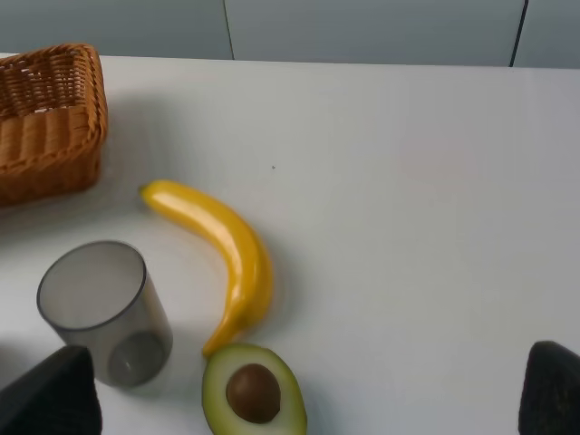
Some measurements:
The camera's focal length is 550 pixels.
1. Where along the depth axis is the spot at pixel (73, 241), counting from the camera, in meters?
It's about 0.488 meters away.
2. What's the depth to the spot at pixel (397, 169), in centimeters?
Roughly 51.9 centimeters from the viewpoint.
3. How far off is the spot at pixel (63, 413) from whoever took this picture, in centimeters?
The depth is 10.5 centimeters.
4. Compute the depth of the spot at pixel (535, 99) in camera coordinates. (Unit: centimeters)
57.0 centimeters, roughly.
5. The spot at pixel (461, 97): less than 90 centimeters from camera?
yes
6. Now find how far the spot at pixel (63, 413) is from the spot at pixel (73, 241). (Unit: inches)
Looks like 16.2 inches.
